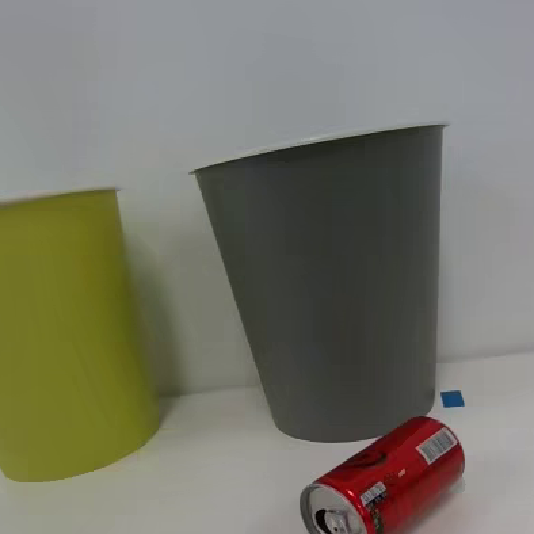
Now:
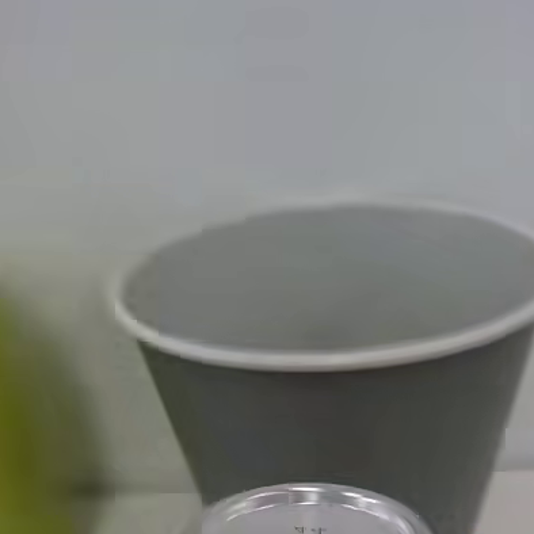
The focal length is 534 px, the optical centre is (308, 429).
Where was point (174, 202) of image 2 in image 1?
hidden
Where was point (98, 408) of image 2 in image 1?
[174, 325]
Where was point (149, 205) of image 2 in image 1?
hidden
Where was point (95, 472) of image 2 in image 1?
[171, 383]
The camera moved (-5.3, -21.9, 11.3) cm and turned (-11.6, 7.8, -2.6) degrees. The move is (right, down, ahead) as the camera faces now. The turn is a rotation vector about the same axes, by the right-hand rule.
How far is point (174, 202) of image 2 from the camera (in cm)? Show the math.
In image 1: hidden, so can't triangulate
Depth ≈ 31.6 cm
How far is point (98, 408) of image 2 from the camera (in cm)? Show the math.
In image 1: (174, 325)
Lens distortion: small
Without the rotation = (174, 325) rotated by (11.6, -7.8, 2.6) degrees = (89, 190)
Parallax in y = 190 − 408 = -218 px
Pixels from centre = 190 − 429 = -239 px
Depth = (focal length × move down − pixels from centre × move ahead) / parallax = (534 × (-21.9) − (-239) × 11.3) / (-218) = (-11694.6 − (-2700.7)) / (-218) = -8993.9 / (-218) = 41.3 cm
